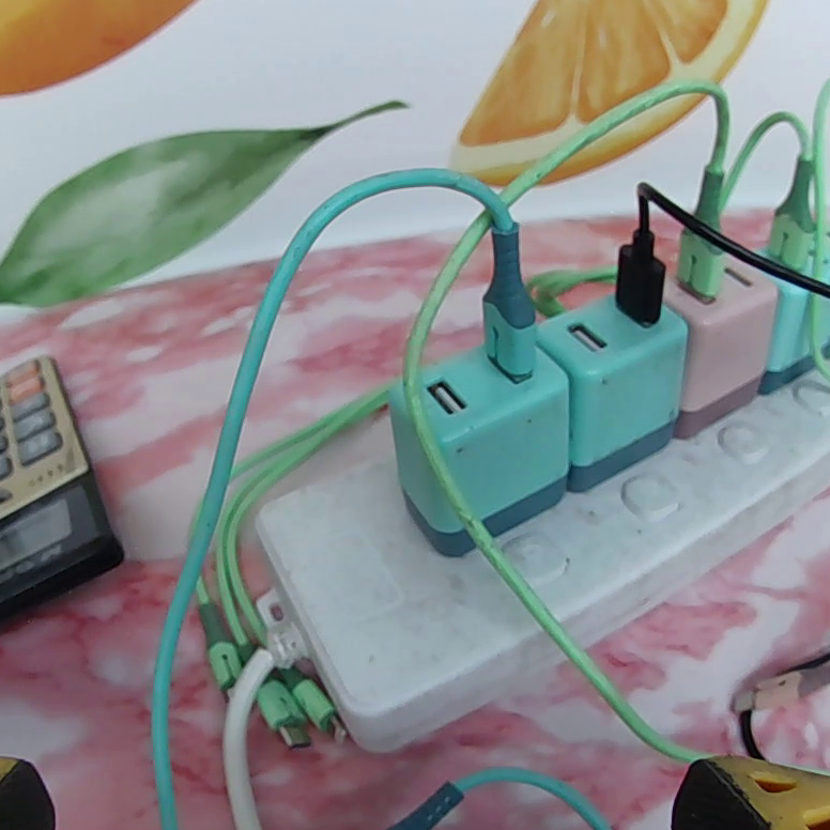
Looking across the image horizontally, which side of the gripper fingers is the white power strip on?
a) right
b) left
a
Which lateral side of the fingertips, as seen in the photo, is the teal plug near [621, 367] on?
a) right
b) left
a
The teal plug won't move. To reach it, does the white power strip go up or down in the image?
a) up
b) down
a
